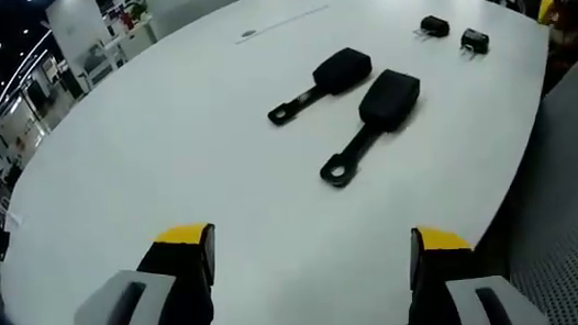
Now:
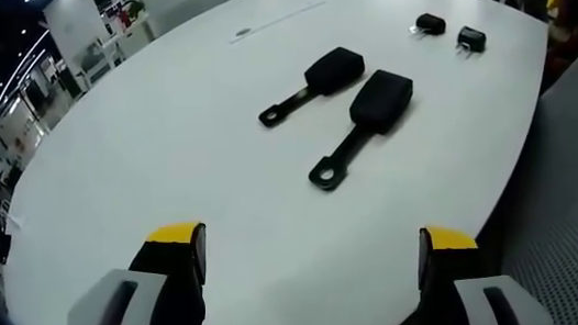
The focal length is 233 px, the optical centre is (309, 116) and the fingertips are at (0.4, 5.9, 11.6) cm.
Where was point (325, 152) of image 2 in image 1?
[336, 149]
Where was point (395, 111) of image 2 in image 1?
[402, 110]
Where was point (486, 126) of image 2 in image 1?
[490, 126]
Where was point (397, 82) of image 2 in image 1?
[404, 82]
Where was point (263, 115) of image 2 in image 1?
[272, 114]
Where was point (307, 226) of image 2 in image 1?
[316, 224]
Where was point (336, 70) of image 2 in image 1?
[344, 70]
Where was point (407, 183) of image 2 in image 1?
[415, 181]
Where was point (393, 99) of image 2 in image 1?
[401, 99]
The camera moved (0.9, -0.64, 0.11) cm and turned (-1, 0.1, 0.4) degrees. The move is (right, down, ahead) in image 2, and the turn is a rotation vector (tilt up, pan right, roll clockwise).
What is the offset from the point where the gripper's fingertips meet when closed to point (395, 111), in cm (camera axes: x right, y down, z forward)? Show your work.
Same point in image 1: (402, 110)
Lens distortion: small
Corrected for the turn = (402, 110) rotated by (1, -0.1, -0.4) degrees = (402, 105)
Disparity in x = 402 - 395 = 7 px, too small to triangulate
Depth by eye ~ 23.3 cm
Right of the camera ~ 8.9 cm
Down from the camera ~ -0.5 cm
Offset = (right, down, depth) - fingertips = (8.9, -0.5, 23.3) - (0.4, 5.9, 11.6) = (8.5, -6.4, 11.7) cm
Between the fingers? no
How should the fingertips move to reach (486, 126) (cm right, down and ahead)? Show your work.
Same point in image 1: (490, 126)
Lens distortion: too large to triangulate
Depth by eye ~ 21.3 cm
Right of the camera ~ 20.4 cm
Down from the camera ~ 1.2 cm
Offset = (right, down, depth) - fingertips = (20.4, 1.2, 21.3) - (0.4, 5.9, 11.6) = (20.0, -4.7, 9.7) cm
Between the fingers? no
